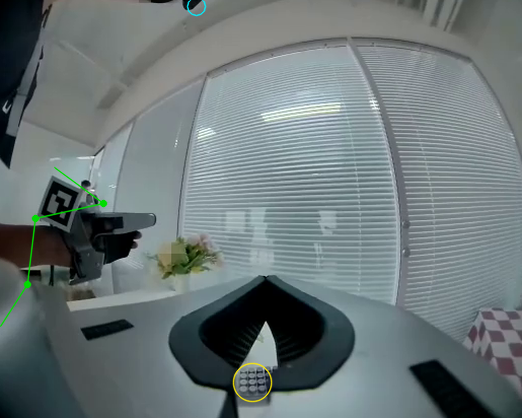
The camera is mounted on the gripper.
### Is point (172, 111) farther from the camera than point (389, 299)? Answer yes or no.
yes

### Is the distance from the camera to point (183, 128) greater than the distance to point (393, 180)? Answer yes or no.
yes

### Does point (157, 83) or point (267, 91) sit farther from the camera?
point (157, 83)

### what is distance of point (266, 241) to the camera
around 64.4 cm

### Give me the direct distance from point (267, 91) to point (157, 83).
around 159.0 cm

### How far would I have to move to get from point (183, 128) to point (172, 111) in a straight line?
around 31.1 cm

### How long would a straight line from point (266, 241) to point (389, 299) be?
around 56.5 cm

